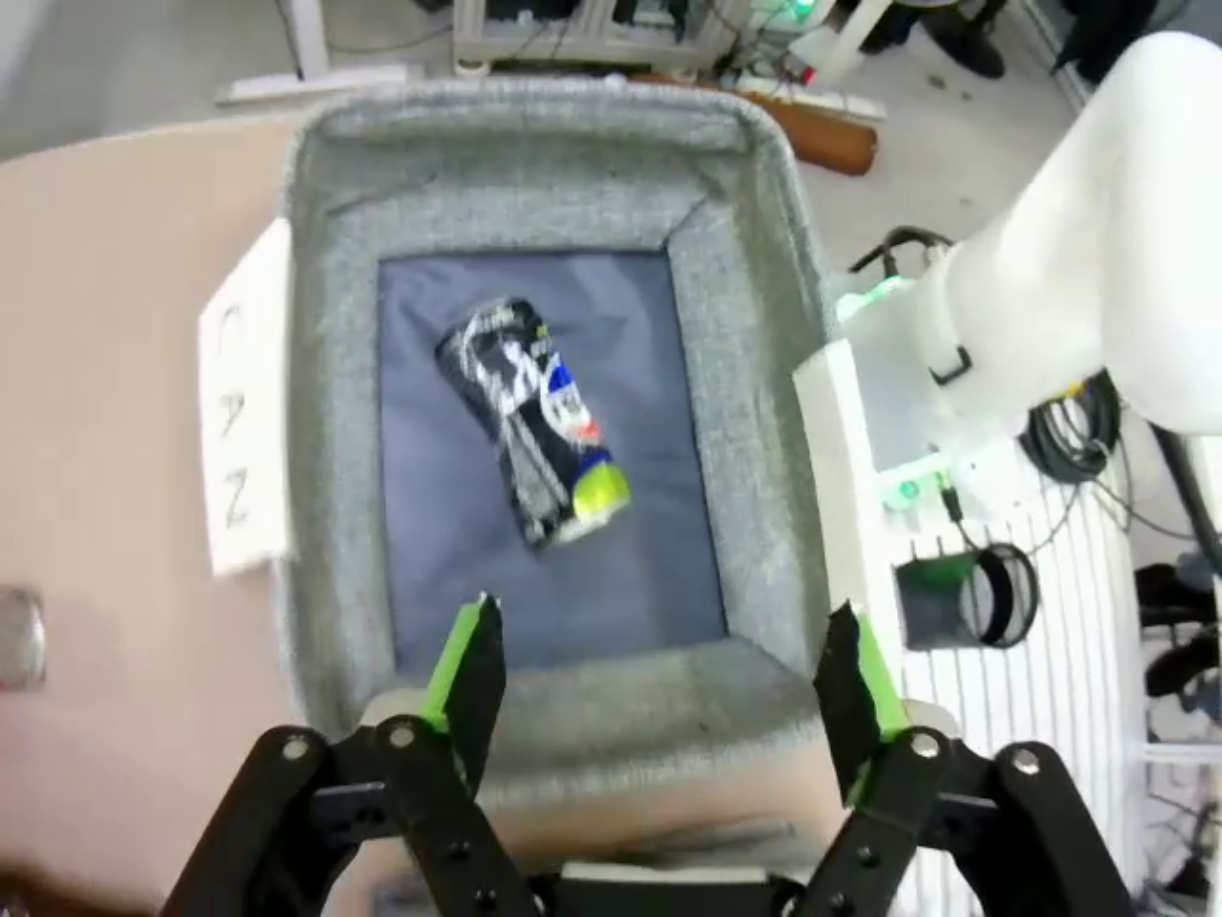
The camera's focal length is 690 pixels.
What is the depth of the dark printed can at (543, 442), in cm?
30.0
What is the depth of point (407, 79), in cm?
126.4
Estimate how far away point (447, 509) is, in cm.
31.6
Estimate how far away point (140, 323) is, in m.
0.306
